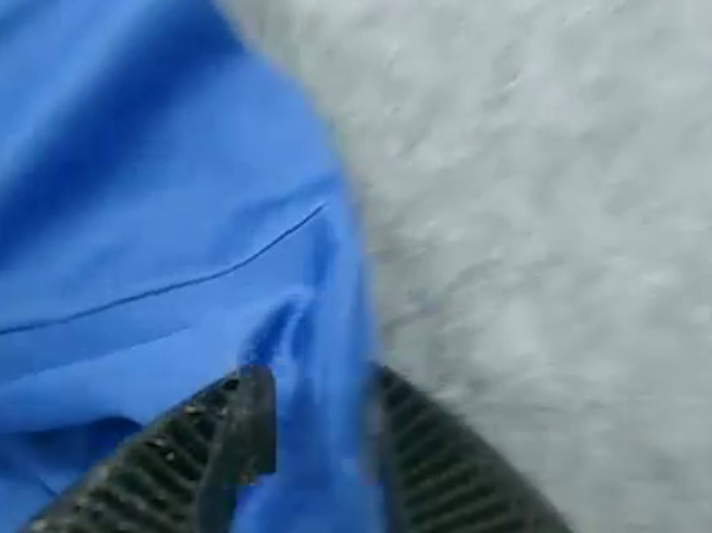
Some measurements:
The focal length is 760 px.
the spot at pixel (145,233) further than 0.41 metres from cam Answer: No.
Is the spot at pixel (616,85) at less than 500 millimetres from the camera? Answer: Yes.
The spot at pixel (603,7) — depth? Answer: 20.0 centimetres.
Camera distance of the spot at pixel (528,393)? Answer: 19.5 centimetres.
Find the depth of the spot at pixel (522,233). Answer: 19.7 centimetres.
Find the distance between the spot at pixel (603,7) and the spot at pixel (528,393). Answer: 9.9 centimetres.
